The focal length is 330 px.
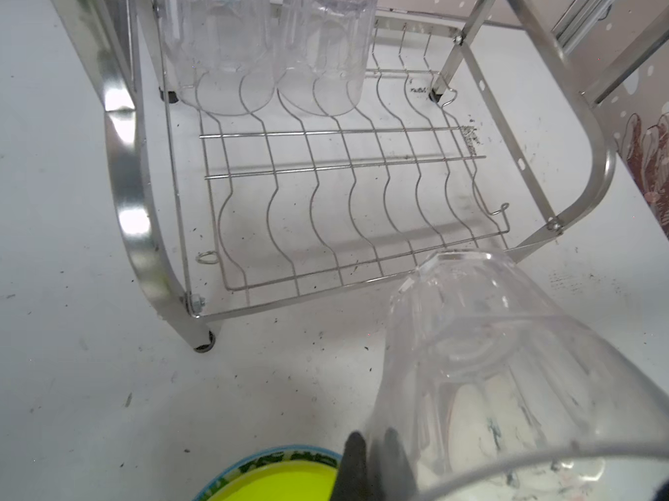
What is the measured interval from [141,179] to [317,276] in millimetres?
177

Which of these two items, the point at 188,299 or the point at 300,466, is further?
the point at 188,299

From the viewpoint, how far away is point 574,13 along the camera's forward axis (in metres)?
0.581

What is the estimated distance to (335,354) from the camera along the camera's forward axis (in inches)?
11.10

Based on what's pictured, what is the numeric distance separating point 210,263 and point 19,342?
124 mm

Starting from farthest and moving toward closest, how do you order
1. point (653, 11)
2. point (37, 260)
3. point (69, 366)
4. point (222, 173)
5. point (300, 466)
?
point (653, 11), point (222, 173), point (37, 260), point (69, 366), point (300, 466)

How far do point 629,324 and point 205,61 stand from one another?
20.06 inches

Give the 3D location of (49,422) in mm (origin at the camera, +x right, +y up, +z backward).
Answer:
(-177, -102, -232)

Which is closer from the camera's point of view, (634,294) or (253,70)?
(253,70)

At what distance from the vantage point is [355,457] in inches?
3.16

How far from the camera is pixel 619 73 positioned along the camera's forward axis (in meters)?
0.219

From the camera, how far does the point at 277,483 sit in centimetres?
16.4

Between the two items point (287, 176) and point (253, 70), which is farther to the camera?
point (287, 176)

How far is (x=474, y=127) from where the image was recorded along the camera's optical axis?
43.2cm

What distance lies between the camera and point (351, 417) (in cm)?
26.5

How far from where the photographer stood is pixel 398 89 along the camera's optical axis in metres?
0.427

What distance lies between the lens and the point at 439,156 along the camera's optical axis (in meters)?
0.397

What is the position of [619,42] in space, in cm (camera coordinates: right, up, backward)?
(50.3, 34.3, -53.5)

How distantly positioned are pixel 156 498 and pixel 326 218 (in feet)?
0.759

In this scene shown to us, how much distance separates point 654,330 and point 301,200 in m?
0.449

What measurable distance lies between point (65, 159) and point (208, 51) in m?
0.150

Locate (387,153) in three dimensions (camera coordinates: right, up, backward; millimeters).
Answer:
(63, 104, -379)

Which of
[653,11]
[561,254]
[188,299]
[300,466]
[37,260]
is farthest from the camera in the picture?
[653,11]
